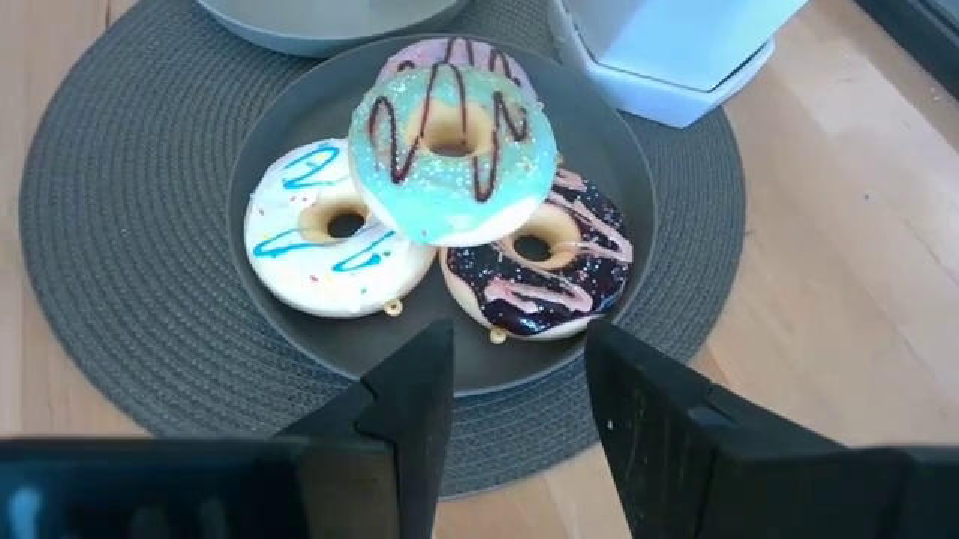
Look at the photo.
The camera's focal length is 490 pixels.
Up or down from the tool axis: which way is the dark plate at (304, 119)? Up
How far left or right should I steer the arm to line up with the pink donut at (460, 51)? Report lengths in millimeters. Left by 21 mm
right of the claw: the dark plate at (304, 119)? No
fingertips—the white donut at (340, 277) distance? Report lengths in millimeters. 106 mm
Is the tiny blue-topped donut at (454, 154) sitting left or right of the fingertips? Left
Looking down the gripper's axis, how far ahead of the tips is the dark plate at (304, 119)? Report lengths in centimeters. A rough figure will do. 17 cm
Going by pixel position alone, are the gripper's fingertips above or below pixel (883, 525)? Above
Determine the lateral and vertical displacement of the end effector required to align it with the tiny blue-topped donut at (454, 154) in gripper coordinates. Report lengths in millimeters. Left by 21 mm, up by 31 mm
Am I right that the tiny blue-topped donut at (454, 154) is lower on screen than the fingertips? No
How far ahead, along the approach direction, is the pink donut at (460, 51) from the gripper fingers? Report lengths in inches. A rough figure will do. 7 in
